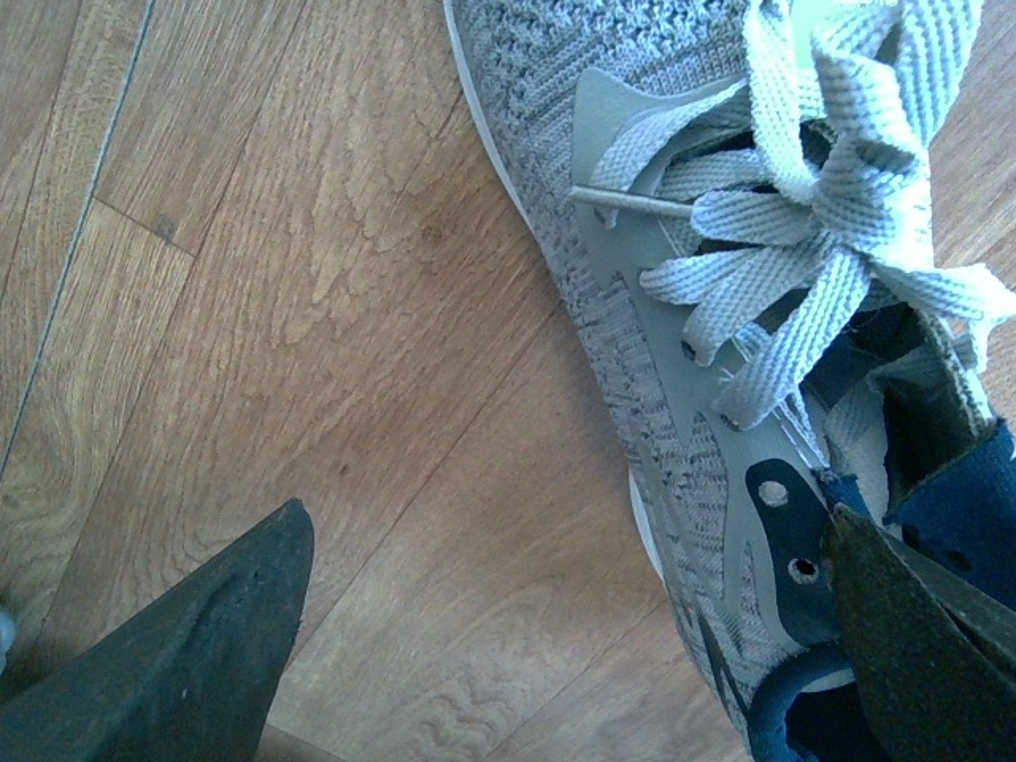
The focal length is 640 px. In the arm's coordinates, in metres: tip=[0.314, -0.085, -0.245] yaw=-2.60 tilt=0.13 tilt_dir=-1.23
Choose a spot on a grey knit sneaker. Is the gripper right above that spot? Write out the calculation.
Grey knit sneaker: pixel (667, 316)
Where the gripper would land: (523, 325)
Offset right in the image ≈ 0.016 m
Offset up in the image ≈ 0.031 m
Image right, in the arm's axes = (cos(yaw), sin(yaw)) = (cos(-2.60), sin(-2.60)) = (-0.857, -0.516)
Image up, in the arm's axes = (-sin(yaw), cos(yaw)) = (0.516, -0.857)
Move = offset right × image right + offset up × image up = 0.016 × (-0.857, -0.516) + 0.031 × (0.516, -0.857) = (0.002, -0.035) m
Target = tip + move = (0.314, -0.085) + (0.002, -0.035) = (0.316, -0.120) m
Length of the move = √(0.002² + (-0.035)²) = 0.035 m
Lined up (within 0.02 m)? 0.035 ≥ 0.02, so no
